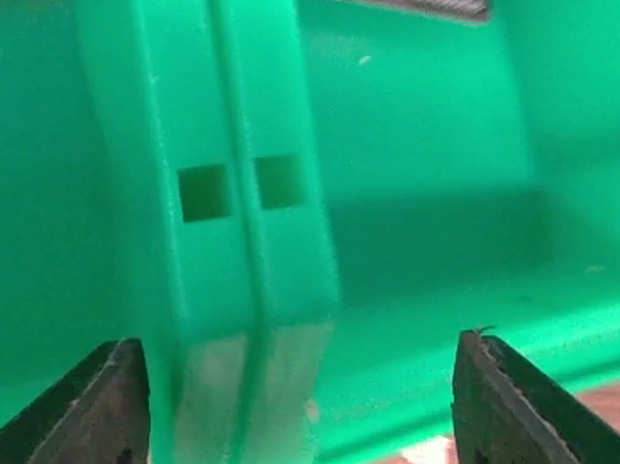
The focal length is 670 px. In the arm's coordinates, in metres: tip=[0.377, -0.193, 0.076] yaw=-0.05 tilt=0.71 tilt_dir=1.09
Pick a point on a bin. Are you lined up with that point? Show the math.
Bin: at (575, 173)
Going straight down, the gripper lands at: (302, 378)
Error right in the picture ≈ 0.095 m
Error up in the picture ≈ 0.041 m
Picture right, in the arm's axes = (cos(yaw), sin(yaw)) = (cos(-0.05), sin(-0.05)) = (0.999, -0.050)
Picture up, in the arm's axes = (-sin(yaw), cos(yaw)) = (0.050, 0.999)
Move = error right × picture right + error up × picture up = 0.095 × (0.999, -0.050) + 0.041 × (0.050, 0.999) = (0.097, 0.036) m
Target = tip + move = (0.377, -0.193) + (0.097, 0.036) = (0.474, -0.157) m
Distance to move = √(0.097² + 0.036²) = 0.103 m
Lined up (within 0.02 m)? 0.103 ≥ 0.02, so no
